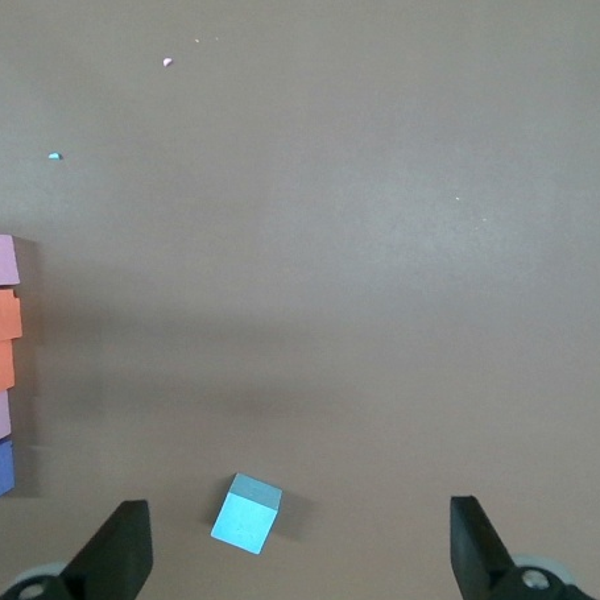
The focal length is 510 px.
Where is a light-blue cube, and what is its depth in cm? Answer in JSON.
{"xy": [251, 504], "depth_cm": 58.7}
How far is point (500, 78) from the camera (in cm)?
59.5
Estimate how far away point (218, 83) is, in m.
0.59
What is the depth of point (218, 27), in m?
0.59
